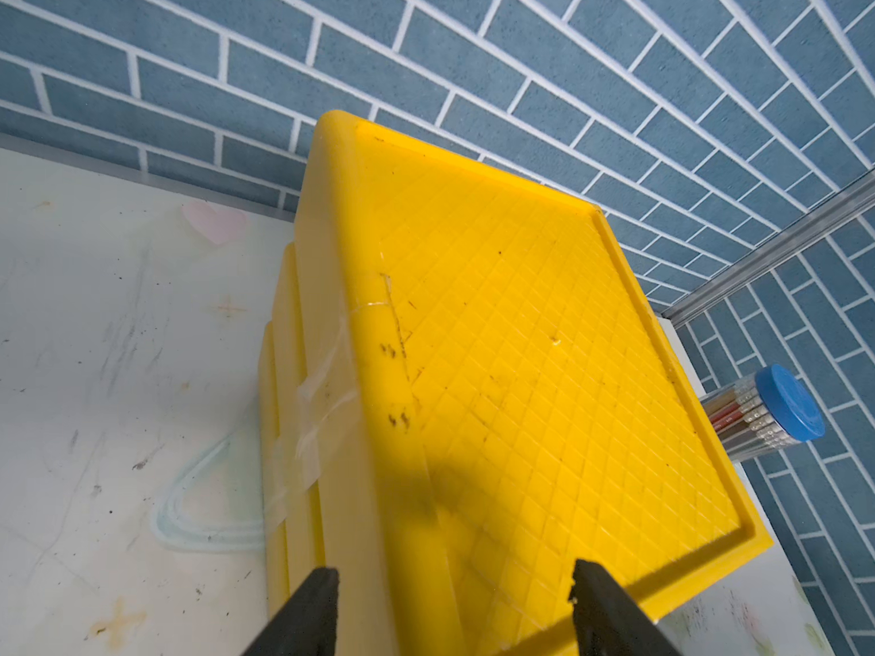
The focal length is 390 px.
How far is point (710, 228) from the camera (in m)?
0.617
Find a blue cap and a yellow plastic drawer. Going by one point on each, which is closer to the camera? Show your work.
Blue cap: pixel (791, 404), depth ≈ 33.6 cm
Yellow plastic drawer: pixel (508, 444), depth ≈ 13.3 cm
Compare the depths: 13.3 < 33.6
Closer to the camera: yellow plastic drawer
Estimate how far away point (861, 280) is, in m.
0.592
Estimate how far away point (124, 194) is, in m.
0.338
